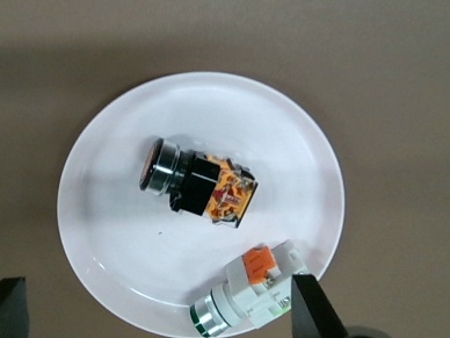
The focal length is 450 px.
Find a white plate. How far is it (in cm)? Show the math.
Position in the image: (145, 258)
Edges: (71, 264), (321, 132)
Span in pixels = sqrt((321 - 71)^2 + (264 - 132)^2) = 283 px
Real span: about 18.3 cm
Depth = focal length * real span / span in pixels = 450 * 18.3 / 283 = 29.1 cm
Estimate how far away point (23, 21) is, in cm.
27.7
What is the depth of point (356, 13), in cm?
28.0
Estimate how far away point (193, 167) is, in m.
0.268
